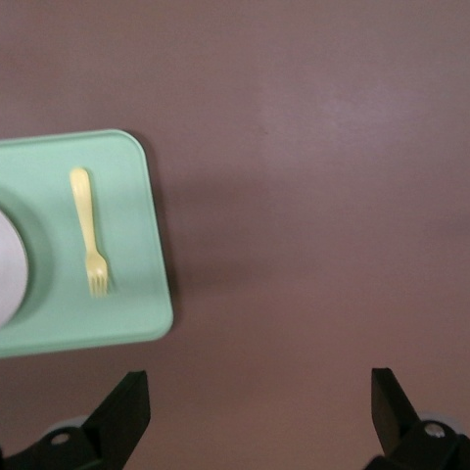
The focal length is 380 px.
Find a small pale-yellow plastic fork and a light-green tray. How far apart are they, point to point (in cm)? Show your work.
Small pale-yellow plastic fork: at (97, 268), depth ≈ 47.3 cm
Light-green tray: at (23, 173), depth ≈ 44.6 cm
Gap across the image ≈ 13.8 cm
Depth gap = 47.3 - 44.6 = 2.7 cm
Distance = √(gap across the image² + depth gap²) = √(13.8² + 2.7²) = 14.1 cm
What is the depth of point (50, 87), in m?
0.43
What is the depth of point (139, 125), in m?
0.44
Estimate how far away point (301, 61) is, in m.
0.44
